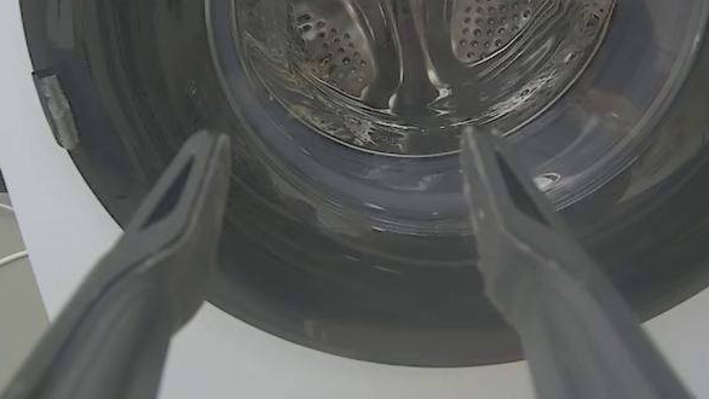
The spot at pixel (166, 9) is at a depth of 34.3 cm.
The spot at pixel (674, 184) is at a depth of 38.7 cm.
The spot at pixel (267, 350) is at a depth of 50.8 cm.
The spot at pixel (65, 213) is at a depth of 42.9 cm.
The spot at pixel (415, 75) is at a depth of 43.8 cm.
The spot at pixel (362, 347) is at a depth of 45.3 cm.
